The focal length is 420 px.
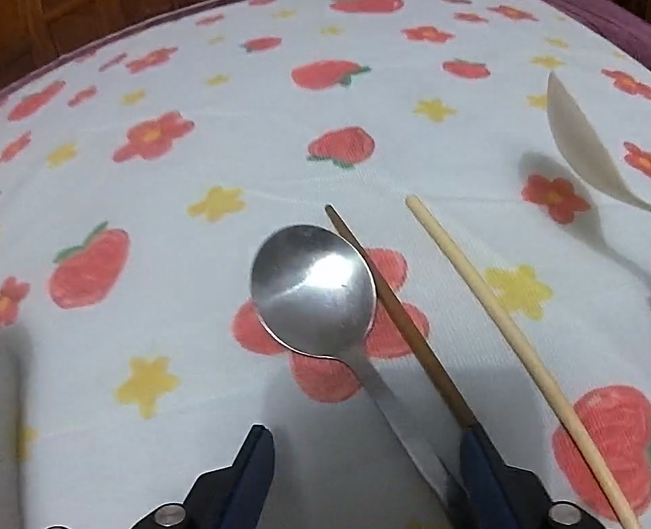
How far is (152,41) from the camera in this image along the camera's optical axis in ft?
1.313

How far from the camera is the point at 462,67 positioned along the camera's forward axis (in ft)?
0.907

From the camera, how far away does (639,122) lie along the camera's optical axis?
232mm

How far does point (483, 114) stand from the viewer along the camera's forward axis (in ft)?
0.761

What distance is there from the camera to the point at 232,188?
0.205 meters

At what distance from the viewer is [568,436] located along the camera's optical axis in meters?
0.113

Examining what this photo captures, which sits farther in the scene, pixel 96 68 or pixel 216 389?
pixel 96 68

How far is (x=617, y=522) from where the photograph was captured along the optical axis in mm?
91

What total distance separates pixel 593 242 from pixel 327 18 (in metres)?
0.333

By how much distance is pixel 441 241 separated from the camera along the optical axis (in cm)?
17.0

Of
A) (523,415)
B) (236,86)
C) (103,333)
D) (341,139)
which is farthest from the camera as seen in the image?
(236,86)

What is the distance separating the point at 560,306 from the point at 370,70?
212mm

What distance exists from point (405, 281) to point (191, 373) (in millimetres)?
87

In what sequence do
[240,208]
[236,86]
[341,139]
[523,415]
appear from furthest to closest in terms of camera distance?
[236,86] > [341,139] > [240,208] > [523,415]

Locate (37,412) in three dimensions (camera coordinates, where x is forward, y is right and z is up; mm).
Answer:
(139, -125, -56)

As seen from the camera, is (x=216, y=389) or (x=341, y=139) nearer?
(x=216, y=389)

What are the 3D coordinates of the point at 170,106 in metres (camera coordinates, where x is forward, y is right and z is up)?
(0.276, -0.113, 0.117)

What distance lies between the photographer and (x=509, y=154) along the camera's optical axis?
205 mm

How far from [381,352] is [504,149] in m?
0.139

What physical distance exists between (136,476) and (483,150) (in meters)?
0.219

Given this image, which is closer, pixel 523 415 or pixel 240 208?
pixel 523 415

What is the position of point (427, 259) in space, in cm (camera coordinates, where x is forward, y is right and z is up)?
(16.5, 4.1, 0.2)

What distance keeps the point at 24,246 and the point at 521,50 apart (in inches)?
15.69
